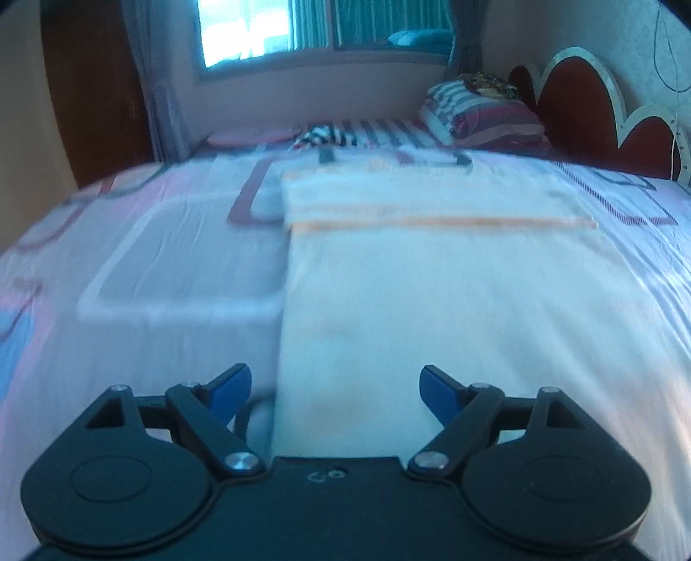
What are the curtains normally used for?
They are used to cover a window and block light or give privacy.
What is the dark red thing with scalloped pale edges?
A headboard
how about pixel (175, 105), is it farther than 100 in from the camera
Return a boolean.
false
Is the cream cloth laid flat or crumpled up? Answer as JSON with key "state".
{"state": "laid flat"}
